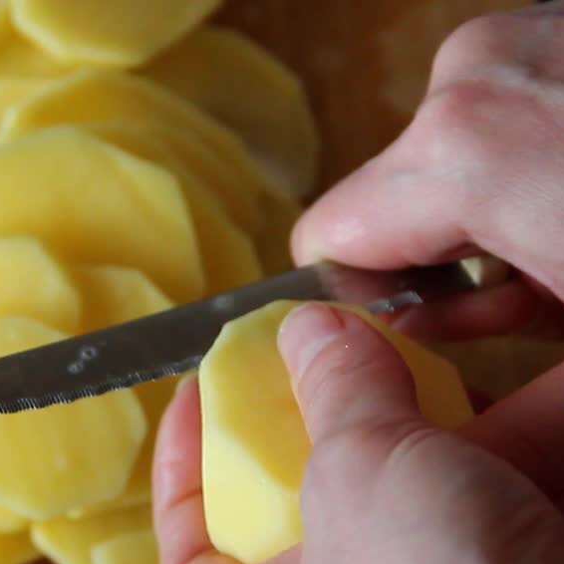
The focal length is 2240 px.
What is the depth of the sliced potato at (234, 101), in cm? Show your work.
Edge pixels: (151, 61), (310, 195)
Real size ≈ 4.9 cm
Size in pixels = √((310 − 151)² + (195 − 61)²) = 208 px
Depth = focal length × real size / size in pixels = 2240 × 4.9 / 208 = 52.8 cm
